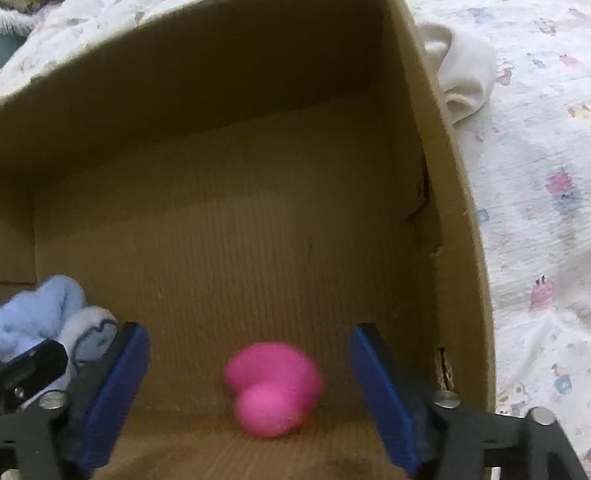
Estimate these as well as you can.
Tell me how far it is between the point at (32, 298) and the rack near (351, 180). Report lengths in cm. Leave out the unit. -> Not in view.
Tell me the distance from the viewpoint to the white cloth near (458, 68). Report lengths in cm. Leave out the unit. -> 18.2
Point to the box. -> (447, 195)
